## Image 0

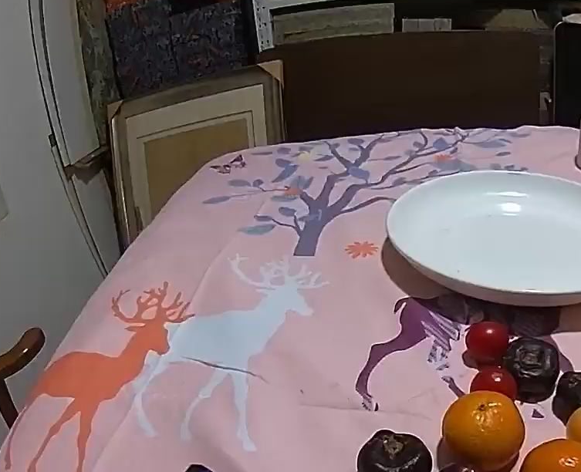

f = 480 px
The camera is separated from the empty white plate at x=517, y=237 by 43.7 centimeters.
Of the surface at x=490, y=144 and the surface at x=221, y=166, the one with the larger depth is the surface at x=221, y=166.
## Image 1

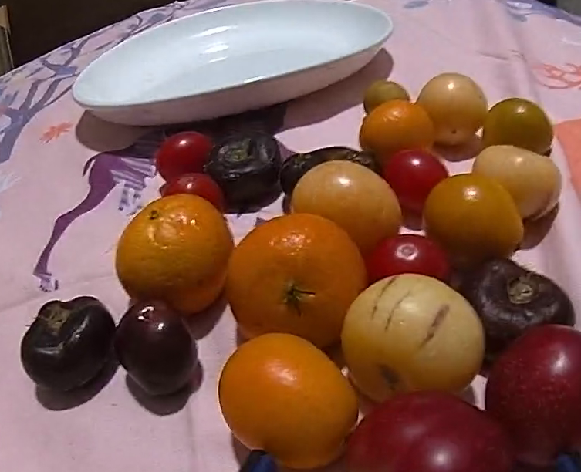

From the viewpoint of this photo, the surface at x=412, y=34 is 42.3 centimeters away.
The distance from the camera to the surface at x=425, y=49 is 38.4 centimeters.
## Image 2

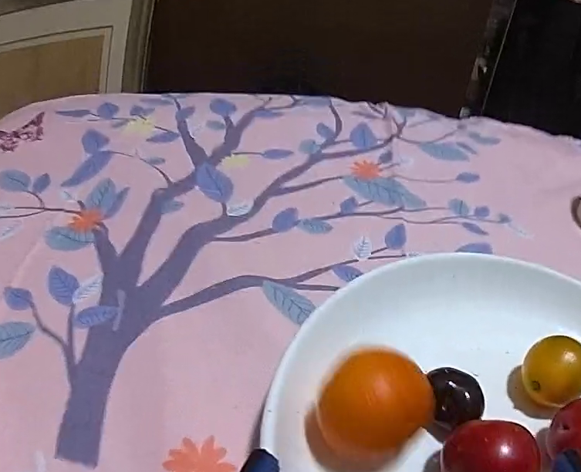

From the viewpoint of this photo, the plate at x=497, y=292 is 25.5 centimeters away.
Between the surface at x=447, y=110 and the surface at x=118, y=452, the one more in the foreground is the surface at x=118, y=452.
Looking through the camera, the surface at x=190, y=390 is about 21.5 centimeters away.
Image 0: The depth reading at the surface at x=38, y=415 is 33.6 centimeters.
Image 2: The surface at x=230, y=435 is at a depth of 19.7 centimeters.
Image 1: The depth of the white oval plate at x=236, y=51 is 41.9 centimeters.
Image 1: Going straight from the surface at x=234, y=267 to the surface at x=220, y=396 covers 4.0 centimeters.
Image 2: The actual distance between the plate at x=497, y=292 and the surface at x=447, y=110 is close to 106.4 centimeters.
